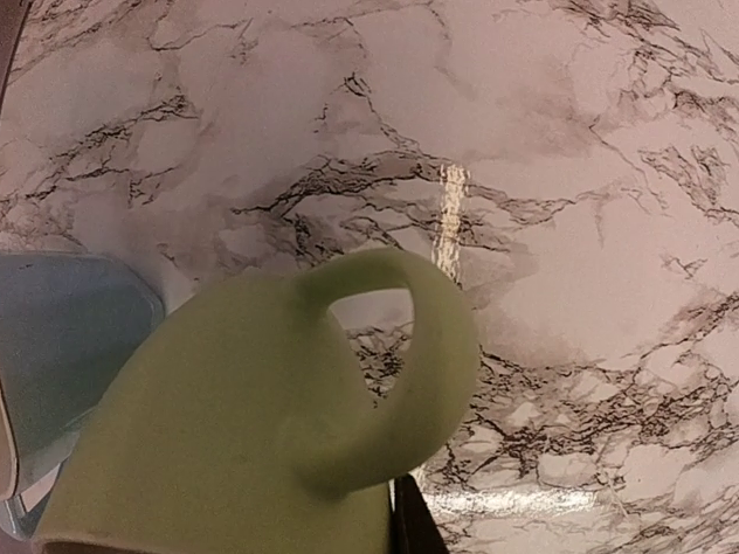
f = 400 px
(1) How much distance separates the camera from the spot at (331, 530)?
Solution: about 0.058 meters
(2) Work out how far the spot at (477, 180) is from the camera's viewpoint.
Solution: about 0.169 meters
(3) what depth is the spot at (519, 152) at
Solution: about 0.167 meters
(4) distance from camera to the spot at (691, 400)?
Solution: about 0.172 meters
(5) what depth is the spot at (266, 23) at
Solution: about 0.166 meters
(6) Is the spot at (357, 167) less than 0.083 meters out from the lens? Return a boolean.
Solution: false
